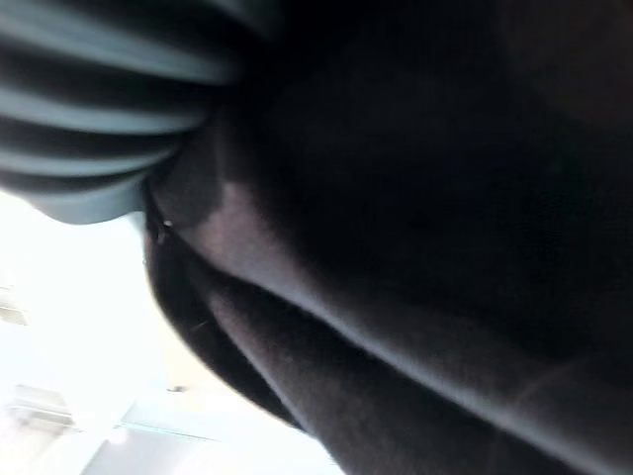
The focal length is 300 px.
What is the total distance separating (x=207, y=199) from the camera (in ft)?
0.221

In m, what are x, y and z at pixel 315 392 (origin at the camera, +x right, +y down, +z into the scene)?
(0.001, 0.028, 0.059)

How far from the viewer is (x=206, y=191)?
0.067 meters

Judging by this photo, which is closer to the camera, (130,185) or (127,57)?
(127,57)

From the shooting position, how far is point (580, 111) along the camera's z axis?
5.3cm

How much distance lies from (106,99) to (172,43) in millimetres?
15

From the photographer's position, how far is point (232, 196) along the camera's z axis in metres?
0.064

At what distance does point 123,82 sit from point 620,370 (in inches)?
3.51

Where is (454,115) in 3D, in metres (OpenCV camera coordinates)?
(0.029, -0.027, 0.060)

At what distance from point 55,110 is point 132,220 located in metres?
0.047

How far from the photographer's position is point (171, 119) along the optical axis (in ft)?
0.199

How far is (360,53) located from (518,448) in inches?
3.01

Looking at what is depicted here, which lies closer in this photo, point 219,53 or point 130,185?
point 219,53

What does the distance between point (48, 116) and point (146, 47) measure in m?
0.021

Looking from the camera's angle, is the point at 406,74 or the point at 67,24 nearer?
the point at 67,24

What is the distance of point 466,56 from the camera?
0.191 ft

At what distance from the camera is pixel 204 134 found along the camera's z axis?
6.6 cm

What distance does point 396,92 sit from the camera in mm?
62

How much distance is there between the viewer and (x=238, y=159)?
64 mm

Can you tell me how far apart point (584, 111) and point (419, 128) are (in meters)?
0.028

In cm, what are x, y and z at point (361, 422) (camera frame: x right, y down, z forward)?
(0.9, 3.1, 5.3)
